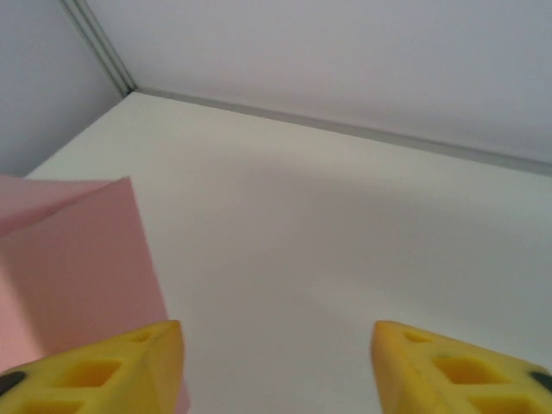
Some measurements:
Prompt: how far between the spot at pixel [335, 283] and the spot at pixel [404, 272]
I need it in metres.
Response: 0.069

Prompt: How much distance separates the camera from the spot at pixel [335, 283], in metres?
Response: 0.343

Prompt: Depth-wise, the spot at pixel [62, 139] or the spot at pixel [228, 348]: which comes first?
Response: spot at pixel [228, 348]

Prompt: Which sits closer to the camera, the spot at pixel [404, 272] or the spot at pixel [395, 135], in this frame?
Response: spot at pixel [404, 272]

